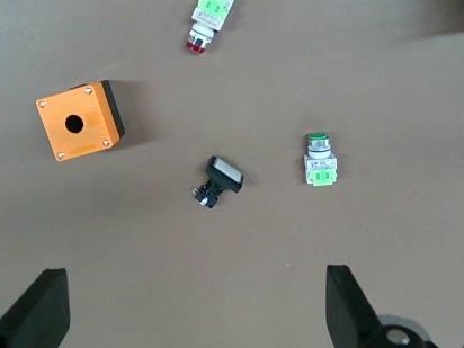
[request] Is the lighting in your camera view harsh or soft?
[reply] Soft, with faint shadows
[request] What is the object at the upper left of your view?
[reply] It's an orange box-shaped enclosure with a round dark hole in its face and a black base.
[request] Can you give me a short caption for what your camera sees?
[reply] Electrical parts scattered on a plain grey-brown surface
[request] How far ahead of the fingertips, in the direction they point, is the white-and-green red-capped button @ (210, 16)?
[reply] 13.7in
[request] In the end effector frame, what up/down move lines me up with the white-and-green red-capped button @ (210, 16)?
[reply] 5.5in up
